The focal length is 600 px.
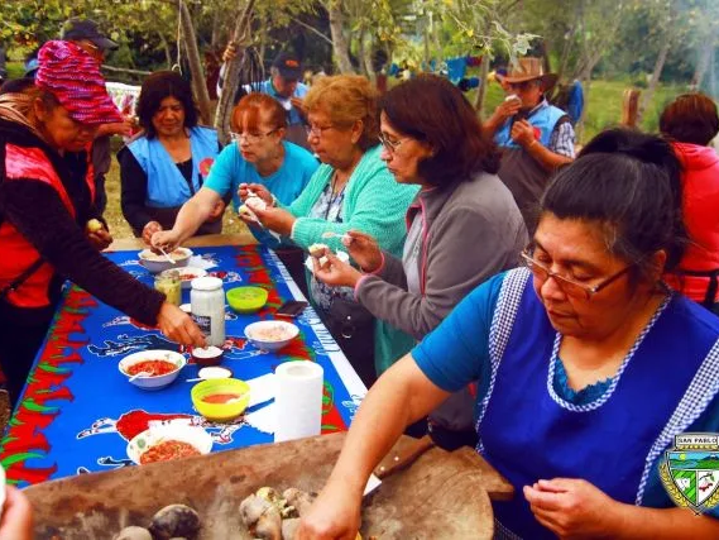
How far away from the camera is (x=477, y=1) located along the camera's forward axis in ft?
10.8

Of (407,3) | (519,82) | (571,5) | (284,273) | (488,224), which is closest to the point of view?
(488,224)

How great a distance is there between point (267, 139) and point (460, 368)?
2.27 meters

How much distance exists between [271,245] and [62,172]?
57.5 inches

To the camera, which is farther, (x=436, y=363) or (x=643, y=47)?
(x=643, y=47)

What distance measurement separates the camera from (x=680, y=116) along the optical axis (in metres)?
3.75

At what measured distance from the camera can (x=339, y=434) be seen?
1.59 meters

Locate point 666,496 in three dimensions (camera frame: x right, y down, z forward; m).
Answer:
(0.67, 0.49, 1.33)

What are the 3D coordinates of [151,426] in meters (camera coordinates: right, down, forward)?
(-0.66, 0.49, 1.89)

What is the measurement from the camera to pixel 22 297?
2594 mm

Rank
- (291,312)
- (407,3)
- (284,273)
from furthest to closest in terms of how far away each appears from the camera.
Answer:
(407,3)
(284,273)
(291,312)

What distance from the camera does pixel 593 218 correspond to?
1310mm

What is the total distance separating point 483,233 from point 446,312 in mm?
303

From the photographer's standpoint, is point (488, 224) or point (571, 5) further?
point (571, 5)

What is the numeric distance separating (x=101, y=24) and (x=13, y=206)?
285 inches

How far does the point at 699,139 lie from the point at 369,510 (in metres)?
3.42

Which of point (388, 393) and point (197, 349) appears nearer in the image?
point (388, 393)

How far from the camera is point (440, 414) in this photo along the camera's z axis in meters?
2.16

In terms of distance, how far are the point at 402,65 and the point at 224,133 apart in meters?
1.95

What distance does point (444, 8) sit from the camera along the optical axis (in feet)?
11.0

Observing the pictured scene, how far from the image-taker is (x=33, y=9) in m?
5.85

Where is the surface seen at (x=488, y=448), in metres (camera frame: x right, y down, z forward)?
(0.34, 0.48, 1.62)

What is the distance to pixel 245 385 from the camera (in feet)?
6.87
